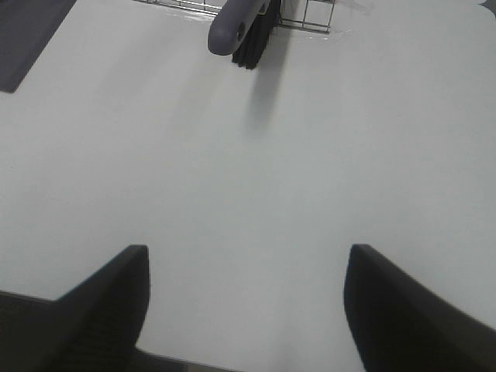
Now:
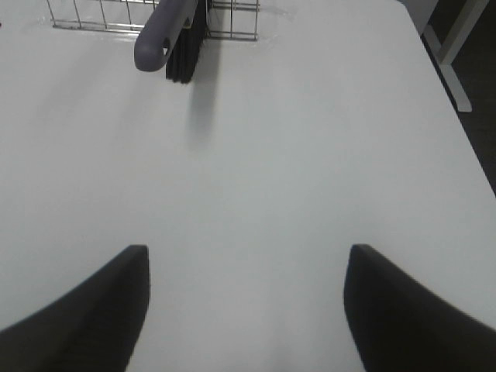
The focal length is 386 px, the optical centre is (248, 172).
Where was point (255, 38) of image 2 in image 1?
[327, 30]
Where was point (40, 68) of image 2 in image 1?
[113, 38]
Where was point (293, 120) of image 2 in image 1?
[356, 121]
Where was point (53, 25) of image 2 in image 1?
out of view
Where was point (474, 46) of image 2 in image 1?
out of view
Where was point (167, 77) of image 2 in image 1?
[233, 61]
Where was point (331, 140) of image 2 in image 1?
[394, 148]
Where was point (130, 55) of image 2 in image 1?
[203, 36]
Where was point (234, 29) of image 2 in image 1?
[307, 19]
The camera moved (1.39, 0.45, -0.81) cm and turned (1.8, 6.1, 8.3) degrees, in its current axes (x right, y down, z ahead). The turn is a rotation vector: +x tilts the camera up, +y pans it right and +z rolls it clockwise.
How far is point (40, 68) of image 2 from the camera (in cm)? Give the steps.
Match in image 1: (113, 38)
Lens distortion: small
With the camera's turn undone = (113, 38) rotated by (-1.8, -6.1, -8.3) degrees = (49, 70)
Shift in x = 49 − 40 = 9 px, too small to triangulate
Depth ≈ 51.9 cm
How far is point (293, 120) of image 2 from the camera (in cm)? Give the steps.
Match in image 1: (356, 121)
Lens distortion: small
With the camera's turn undone = (356, 121) rotated by (-1.8, -6.1, -8.3) degrees = (305, 123)
Shift in x = 305 − 293 = 12 px
Pixels from centre = 305 − 248 = 57 px
Depth = (focal length × move right − pixels from centre × move ahead) / shift = (386 × 1.39 − 57 × (-0.81)) / 12 = (536.54 − (-46.17)) / 12 = 582.71 / 12 = 48.6 cm
